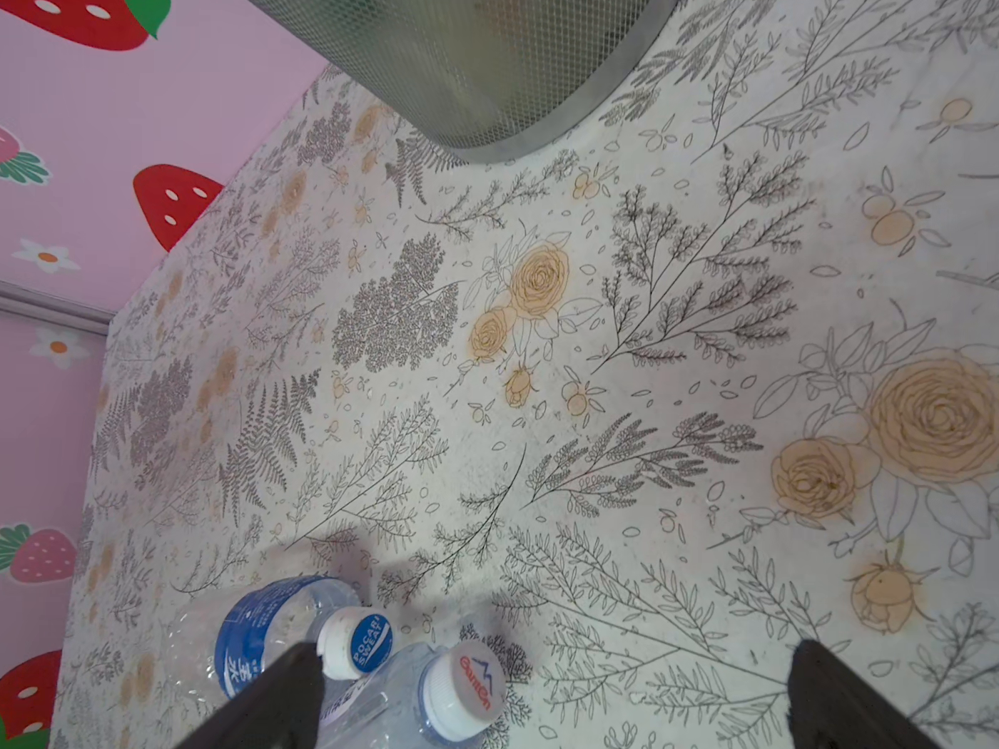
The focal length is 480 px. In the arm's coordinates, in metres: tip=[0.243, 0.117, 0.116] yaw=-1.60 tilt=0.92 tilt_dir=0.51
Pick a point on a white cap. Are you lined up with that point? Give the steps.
White cap: at (467, 680)
Where the gripper would land if lowered vertically: (716, 619)
Offset right in the image ≈ -0.092 m
Offset up in the image ≈ -0.026 m
Image right, in the arm's axes = (cos(yaw), sin(yaw)) = (cos(-1.60), sin(-1.60)) = (-0.029, -1.000)
Image up, in the arm's axes = (-sin(yaw), cos(yaw)) = (1.000, -0.029)
Move = offset right × image right + offset up × image up = -0.092 × (-0.029, -1.000) + (-0.026) × (1.000, -0.029) = (-0.023, 0.093) m
New position = tip + move = (0.243, 0.117) + (-0.023, 0.093) = (0.220, 0.210) m
Distance to move = √((-0.023)² + 0.093²) = 0.096 m
Lined up (within 0.02 m)? 0.096 ≥ 0.02, so no
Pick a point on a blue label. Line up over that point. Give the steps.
Blue label: at (238, 660)
Where the gripper would land if lowered vertically: (716, 619)
Offset right in the image ≈ -0.220 m
Offset up in the image ≈ -0.028 m
Image right, in the arm's axes = (cos(yaw), sin(yaw)) = (cos(-1.60), sin(-1.60)) = (-0.029, -1.000)
Image up, in the arm's axes = (-sin(yaw), cos(yaw)) = (1.000, -0.029)
Move = offset right × image right + offset up × image up = -0.220 × (-0.029, -1.000) + (-0.028) × (1.000, -0.029) = (-0.022, 0.221) m
New position = tip + move = (0.243, 0.117) + (-0.022, 0.221) = (0.221, 0.338) m
Distance to move = √((-0.022)² + 0.221²) = 0.222 m
Lined up to begin with (within 0.02 m)? 0.222 ≥ 0.02, so no
